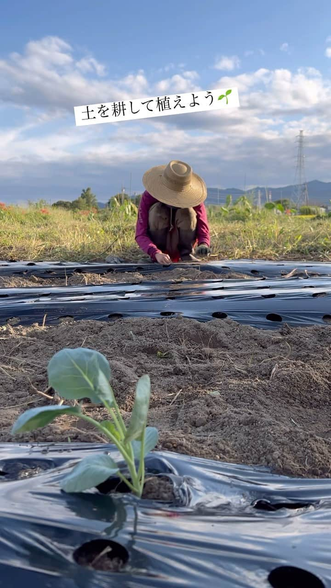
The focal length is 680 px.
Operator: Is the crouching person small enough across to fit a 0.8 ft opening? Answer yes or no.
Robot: no
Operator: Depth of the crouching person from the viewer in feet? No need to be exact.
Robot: around 15 ft
